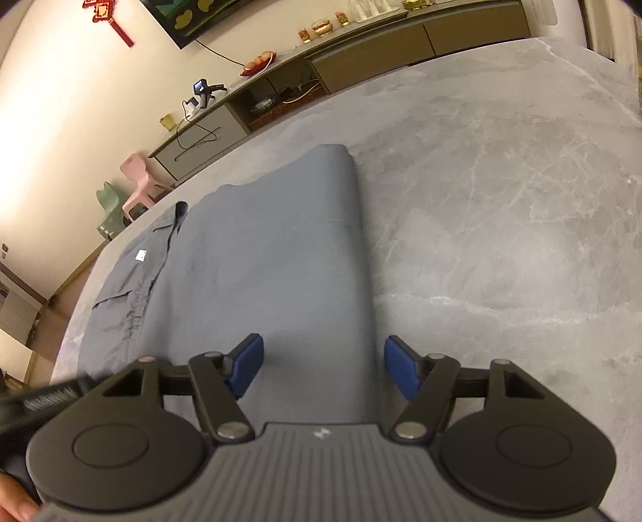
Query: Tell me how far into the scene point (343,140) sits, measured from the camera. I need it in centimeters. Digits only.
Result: 33.5
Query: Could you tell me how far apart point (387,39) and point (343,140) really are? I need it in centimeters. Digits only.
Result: 116.9
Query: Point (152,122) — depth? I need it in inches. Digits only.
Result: 66.4
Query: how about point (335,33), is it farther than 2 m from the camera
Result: no
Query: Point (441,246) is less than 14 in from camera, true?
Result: yes
